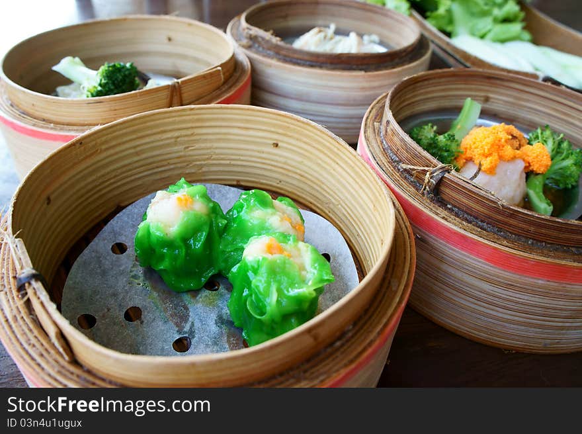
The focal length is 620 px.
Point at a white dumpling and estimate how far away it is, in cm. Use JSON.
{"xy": [501, 180], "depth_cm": 25.6}
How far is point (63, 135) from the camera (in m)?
0.25
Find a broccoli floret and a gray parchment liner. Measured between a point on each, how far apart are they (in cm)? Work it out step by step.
Broccoli floret: at (100, 77), depth ≈ 28.0 cm
Gray parchment liner: at (168, 307), depth ≈ 22.6 cm
Offset in the image plane ≈ 10.5 cm
Depth offset = 28.0 - 22.6 = 5.4 cm
Distance = √(offset in the image plane² + depth offset²) = √(10.5² + 5.4²) = 11.8 cm
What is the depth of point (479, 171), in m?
0.26
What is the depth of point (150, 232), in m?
0.22
